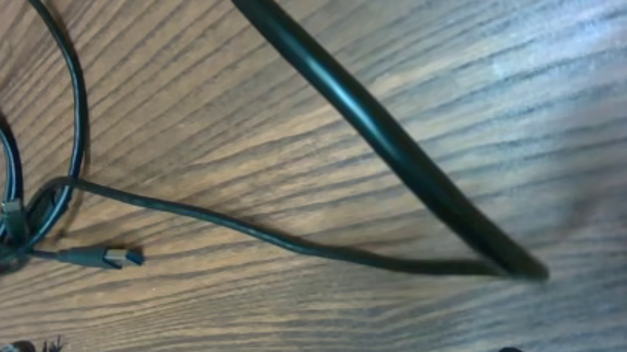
(1) What's the camera's distance to point (82, 289), in millimetres?
Solution: ~251 millimetres
(2) How far is point (308, 103) from where the picture was taken, in millimetres?
Solution: ~176 millimetres
(3) How far is point (561, 114) to point (82, 289), in millimetres?
Solution: ~235 millimetres
(4) Point (390, 64) closer than 400 millimetres to the lens? Answer yes or no.
Solution: yes
(5) Along the viewing direction, how far away is point (302, 171), in millimetres?
Solution: ~181 millimetres
(6) Need depth of point (561, 114) from the camera. (Unit: millimetres)
Solution: ~141 millimetres
